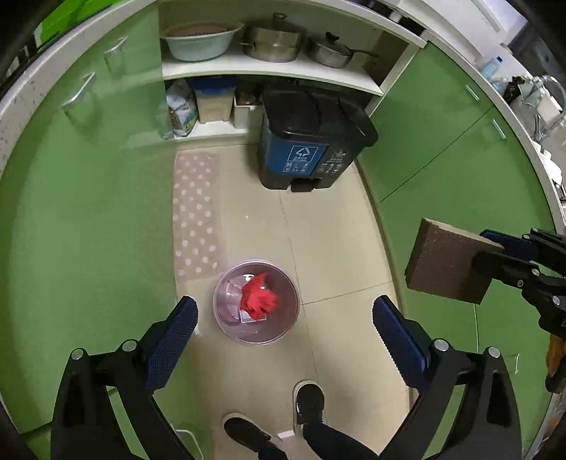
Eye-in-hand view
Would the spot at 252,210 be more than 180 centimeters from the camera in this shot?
No
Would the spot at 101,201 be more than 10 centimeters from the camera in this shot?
Yes
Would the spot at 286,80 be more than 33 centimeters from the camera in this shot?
Yes
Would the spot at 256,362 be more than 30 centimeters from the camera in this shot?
Yes
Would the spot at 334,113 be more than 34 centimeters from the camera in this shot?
Yes
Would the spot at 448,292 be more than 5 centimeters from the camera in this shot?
Yes
